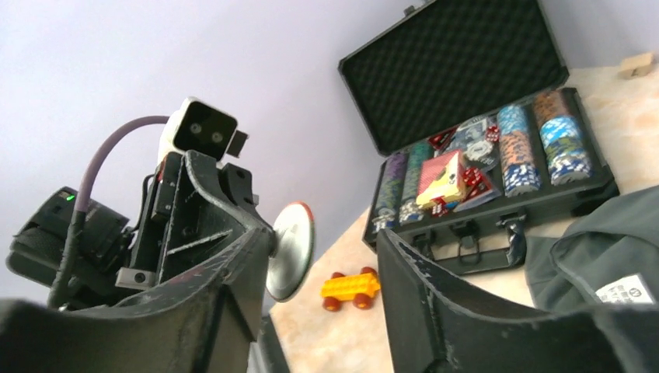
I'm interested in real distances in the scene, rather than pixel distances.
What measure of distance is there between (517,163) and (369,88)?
0.314 meters

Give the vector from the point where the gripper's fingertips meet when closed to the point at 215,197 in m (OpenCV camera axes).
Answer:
(-0.063, -0.015, 0.048)

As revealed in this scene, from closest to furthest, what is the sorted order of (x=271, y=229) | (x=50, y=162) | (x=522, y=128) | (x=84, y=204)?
(x=271, y=229)
(x=84, y=204)
(x=522, y=128)
(x=50, y=162)

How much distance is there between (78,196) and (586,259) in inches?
17.83

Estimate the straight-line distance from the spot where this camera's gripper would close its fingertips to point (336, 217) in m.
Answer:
0.597

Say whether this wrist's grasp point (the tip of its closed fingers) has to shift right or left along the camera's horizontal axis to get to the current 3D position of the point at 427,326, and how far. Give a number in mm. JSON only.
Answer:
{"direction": "right", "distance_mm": 27}

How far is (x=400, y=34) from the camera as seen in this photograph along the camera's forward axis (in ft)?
1.891

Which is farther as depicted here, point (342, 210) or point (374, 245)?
point (342, 210)

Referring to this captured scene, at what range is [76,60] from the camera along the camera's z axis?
51.0cm

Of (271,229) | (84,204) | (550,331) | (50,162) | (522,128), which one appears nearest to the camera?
(550,331)

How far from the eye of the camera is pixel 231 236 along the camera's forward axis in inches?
7.02

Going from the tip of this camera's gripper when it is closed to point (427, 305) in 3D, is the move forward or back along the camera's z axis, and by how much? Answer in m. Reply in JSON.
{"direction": "back", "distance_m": 0.072}

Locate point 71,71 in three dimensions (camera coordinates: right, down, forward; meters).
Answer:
(-0.397, -0.181, 0.511)

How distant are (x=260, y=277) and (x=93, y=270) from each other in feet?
0.605

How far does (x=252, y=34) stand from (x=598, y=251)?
0.586m

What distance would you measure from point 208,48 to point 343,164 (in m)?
0.335

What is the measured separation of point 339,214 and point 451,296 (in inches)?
26.29

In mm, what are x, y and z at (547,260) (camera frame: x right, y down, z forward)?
(242, 80, 370)

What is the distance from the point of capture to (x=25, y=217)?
1.740 ft

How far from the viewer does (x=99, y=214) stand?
25.5 centimetres

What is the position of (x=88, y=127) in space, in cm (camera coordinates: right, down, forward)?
(-39.0, -9.8, 53.6)

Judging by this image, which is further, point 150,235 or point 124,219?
point 124,219

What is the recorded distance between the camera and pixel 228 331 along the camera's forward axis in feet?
0.299

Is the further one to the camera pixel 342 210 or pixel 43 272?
pixel 342 210

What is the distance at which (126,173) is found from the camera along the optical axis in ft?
1.874

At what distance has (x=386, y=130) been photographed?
2.167ft

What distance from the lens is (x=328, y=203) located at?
72.8cm
